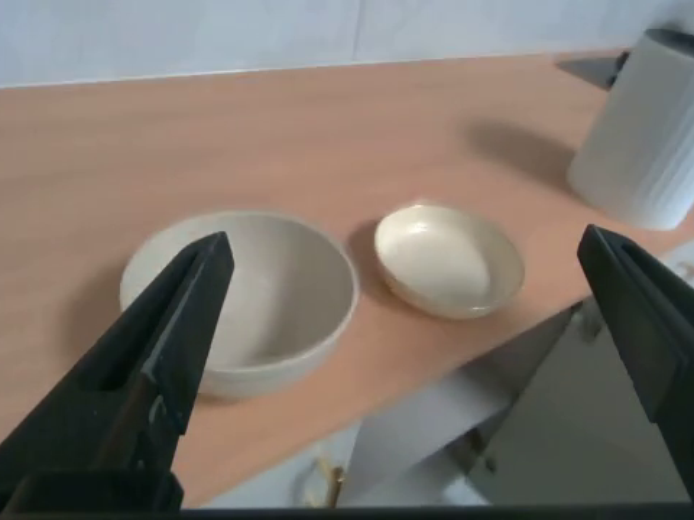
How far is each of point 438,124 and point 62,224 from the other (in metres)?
0.52

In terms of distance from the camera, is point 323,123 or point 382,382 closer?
point 382,382

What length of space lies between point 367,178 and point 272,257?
8.83 inches

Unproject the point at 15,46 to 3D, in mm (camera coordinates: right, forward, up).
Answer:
(-372, 545, 240)

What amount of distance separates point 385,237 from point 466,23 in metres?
0.65

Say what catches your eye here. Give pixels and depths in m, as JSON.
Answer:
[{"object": "bowl", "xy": [252, 296], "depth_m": 0.371}]

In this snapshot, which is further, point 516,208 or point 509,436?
point 509,436

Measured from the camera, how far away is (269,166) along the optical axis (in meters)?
0.54

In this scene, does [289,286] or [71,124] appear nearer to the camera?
[289,286]

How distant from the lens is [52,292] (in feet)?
1.17

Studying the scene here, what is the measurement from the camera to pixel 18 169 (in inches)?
18.59

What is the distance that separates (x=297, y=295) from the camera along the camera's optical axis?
367 millimetres

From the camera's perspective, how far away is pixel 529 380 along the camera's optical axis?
2.358 ft

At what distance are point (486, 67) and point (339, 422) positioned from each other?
2.844 ft

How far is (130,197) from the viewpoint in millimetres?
462

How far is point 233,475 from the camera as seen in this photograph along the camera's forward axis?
26.8 centimetres

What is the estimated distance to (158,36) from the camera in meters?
0.61

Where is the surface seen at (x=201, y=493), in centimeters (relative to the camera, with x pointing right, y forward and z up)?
(-8.0, 25.8, -12.8)
